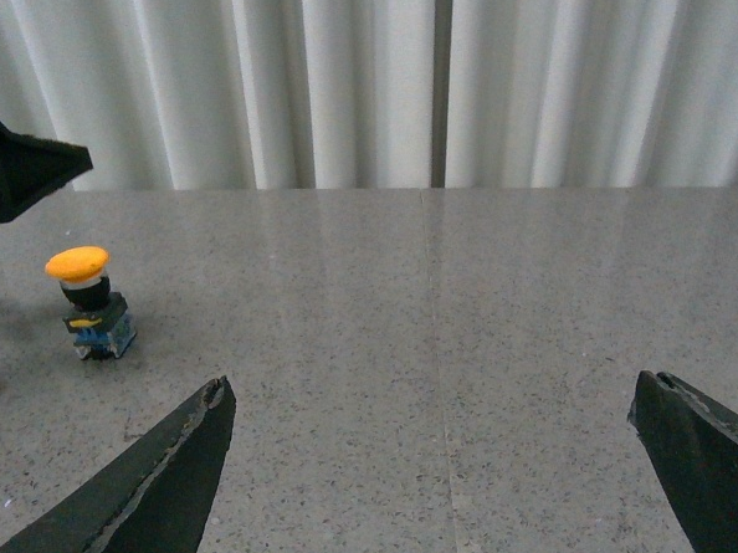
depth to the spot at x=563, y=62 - 59 centimeters
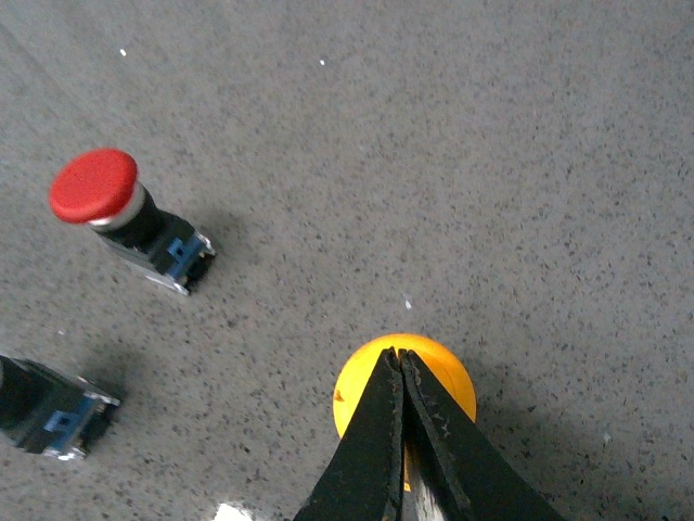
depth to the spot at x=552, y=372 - 19 centimeters
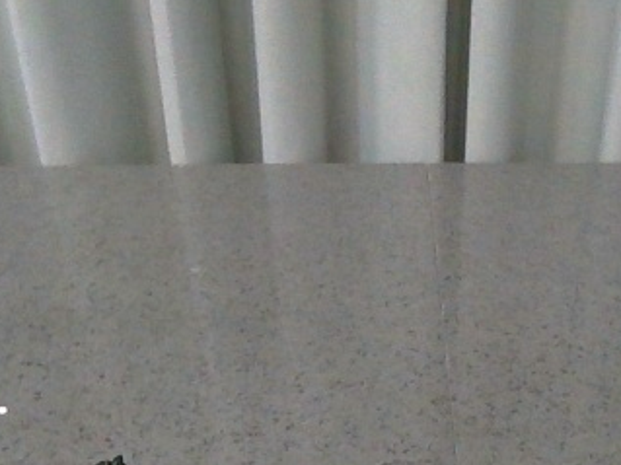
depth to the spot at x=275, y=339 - 43 centimeters
